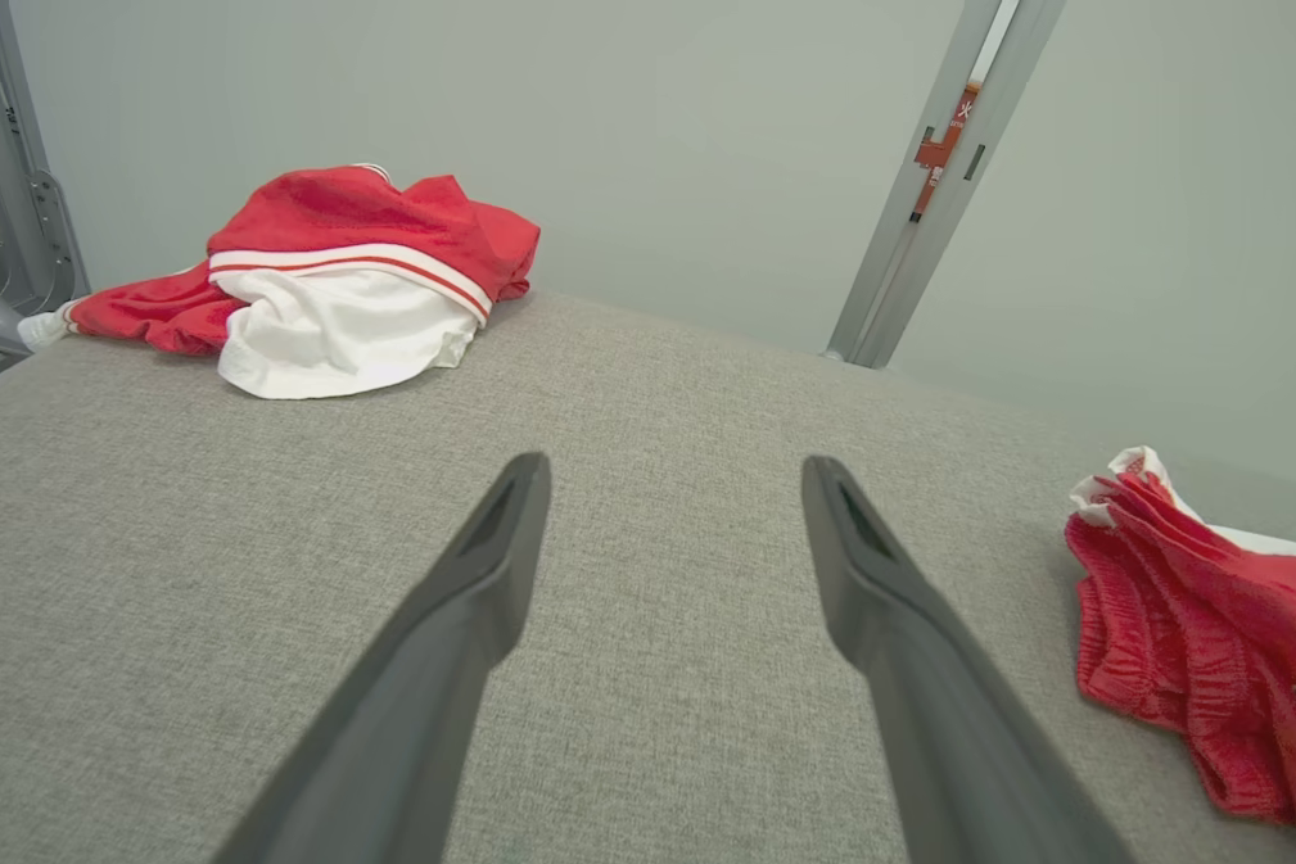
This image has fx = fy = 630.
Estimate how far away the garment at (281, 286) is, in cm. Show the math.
Actual span: about 25.1 cm
Edge pixels: (57, 311), (532, 259)
Apparent span = sqrt((532 - 57)^2 + (311 - 259)^2) = 478 px
Depth = focal length * actual span / apparent span = 630 * 25.1 / 478 = 33.1 cm
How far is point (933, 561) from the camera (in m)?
0.280
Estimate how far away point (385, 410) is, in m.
0.291
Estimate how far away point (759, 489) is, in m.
0.295
